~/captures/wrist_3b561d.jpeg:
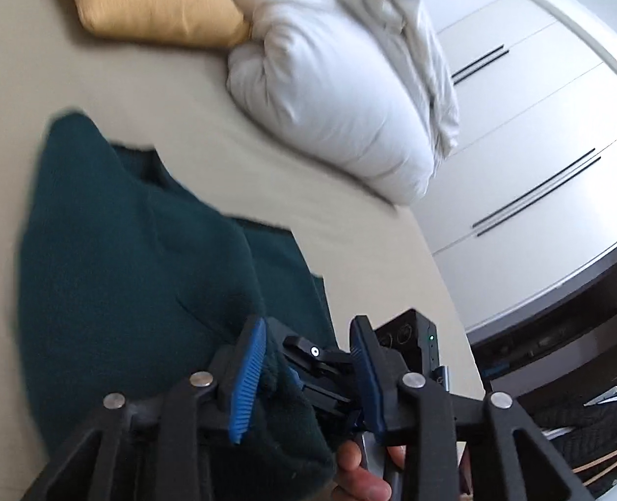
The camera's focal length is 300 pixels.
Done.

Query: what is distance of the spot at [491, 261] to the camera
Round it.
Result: The spot at [491, 261] sits about 5 ft away.
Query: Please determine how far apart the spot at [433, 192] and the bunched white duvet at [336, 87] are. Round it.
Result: Close to 5 ft.
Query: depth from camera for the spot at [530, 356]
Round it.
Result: I'd estimate 11 ft.
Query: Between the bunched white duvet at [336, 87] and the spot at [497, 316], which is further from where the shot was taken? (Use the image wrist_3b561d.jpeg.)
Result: The spot at [497, 316], it's more distant.
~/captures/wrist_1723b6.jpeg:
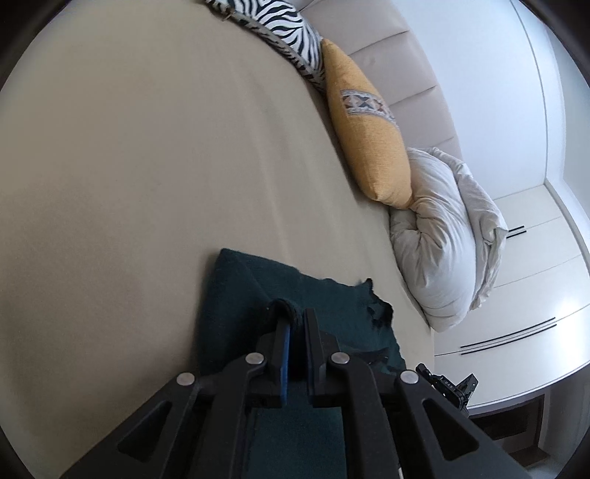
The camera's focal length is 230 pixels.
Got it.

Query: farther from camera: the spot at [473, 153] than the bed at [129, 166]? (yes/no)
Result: yes
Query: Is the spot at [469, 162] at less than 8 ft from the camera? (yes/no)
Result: yes
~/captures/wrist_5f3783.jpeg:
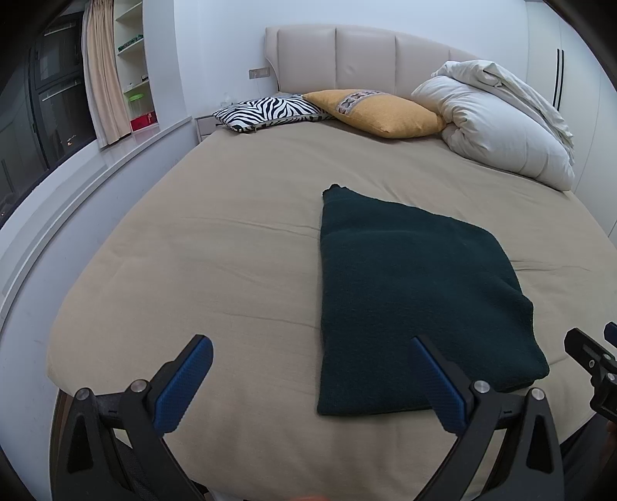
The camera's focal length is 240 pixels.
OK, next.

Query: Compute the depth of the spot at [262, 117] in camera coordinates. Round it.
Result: It's about 2 ft away.
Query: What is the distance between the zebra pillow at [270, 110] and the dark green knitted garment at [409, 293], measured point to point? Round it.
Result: 2 ft or so.
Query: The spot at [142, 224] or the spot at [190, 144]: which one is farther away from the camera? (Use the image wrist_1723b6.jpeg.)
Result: The spot at [190, 144] is farther.
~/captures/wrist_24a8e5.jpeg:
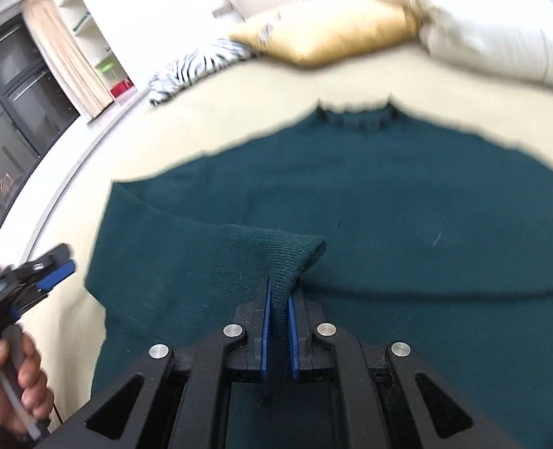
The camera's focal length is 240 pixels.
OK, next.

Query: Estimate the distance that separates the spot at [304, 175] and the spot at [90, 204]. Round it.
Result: 1 ft
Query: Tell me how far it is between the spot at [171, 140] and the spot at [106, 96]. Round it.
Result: About 8 ft.
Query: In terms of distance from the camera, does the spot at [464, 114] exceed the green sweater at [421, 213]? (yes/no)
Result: yes
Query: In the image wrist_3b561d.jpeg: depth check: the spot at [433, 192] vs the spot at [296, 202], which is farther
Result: The spot at [433, 192] is deeper.
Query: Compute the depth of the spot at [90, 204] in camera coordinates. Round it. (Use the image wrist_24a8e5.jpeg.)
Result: It's about 1 ft away.
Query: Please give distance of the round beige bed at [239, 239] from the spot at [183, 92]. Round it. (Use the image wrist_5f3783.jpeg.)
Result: ~6 ft
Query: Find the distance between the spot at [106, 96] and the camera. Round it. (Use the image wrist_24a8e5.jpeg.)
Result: Looks like 6 ft.
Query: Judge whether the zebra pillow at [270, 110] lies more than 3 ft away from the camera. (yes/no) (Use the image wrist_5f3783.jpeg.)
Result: no
